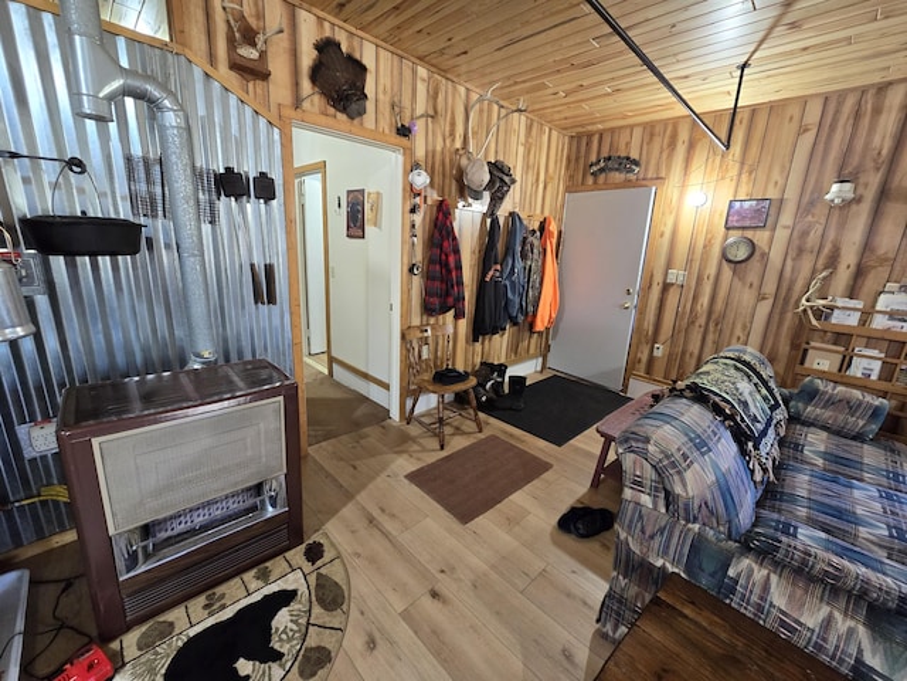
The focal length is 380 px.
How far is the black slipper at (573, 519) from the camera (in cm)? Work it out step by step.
Edge pixels: (556, 522), (587, 522)
Real size across the view ≈ 16.3 cm
Size in the image = 587 - 556 = 31 px
Depth = focal length × real size / size in the image = 380 × 16.3 / 31 = 199.8 cm
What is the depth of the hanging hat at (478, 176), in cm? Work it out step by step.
Edge pixels: (476, 157), (476, 200)
Real size across the view ≈ 33.0 cm
Size in the image = 200 - 157 = 43 px
Depth = focal length × real size / size in the image = 380 × 33.0 / 43 = 291.6 cm
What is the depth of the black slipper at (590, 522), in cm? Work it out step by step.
Edge pixels: (571, 522), (614, 522)
Real size across the view ≈ 22.5 cm
Size in the image = 614 - 571 = 43 px
Depth = focal length × real size / size in the image = 380 × 22.5 / 43 = 198.8 cm
